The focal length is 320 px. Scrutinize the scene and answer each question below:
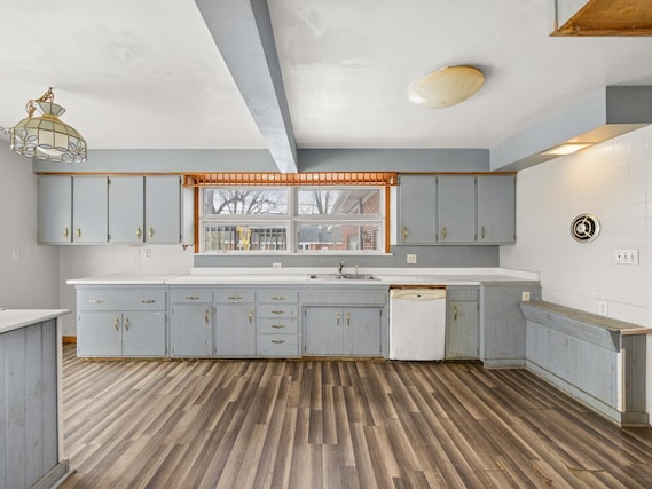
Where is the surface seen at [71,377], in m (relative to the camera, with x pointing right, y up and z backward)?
(-2.48, -1.30, -3.05)

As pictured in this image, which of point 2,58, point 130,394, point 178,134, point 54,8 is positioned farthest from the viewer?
point 178,134

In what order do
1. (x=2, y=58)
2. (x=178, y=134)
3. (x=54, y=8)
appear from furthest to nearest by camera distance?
(x=178, y=134)
(x=2, y=58)
(x=54, y=8)

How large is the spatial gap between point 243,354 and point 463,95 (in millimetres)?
3153

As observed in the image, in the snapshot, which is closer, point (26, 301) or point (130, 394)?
point (130, 394)

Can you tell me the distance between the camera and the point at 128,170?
3.72 meters

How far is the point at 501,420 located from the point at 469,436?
15.3 inches

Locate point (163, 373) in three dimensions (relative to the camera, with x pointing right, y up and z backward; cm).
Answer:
(-163, -130, -316)

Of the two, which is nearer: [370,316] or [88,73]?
[88,73]

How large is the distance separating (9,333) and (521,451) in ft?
9.73

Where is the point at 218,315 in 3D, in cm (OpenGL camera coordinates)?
(-119, -78, -350)

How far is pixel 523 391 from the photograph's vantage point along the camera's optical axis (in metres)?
2.93

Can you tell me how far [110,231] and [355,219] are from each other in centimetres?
298

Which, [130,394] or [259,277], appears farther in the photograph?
[259,277]

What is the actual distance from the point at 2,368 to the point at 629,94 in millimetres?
4113

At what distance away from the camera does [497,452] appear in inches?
81.3

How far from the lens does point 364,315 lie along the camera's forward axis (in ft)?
11.6

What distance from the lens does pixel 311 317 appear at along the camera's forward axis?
139 inches

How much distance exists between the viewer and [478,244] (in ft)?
13.0

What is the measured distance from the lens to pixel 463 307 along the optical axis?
3574 millimetres

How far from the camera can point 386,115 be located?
2.82 metres

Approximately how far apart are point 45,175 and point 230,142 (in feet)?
7.57

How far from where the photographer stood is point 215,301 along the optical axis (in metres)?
3.50
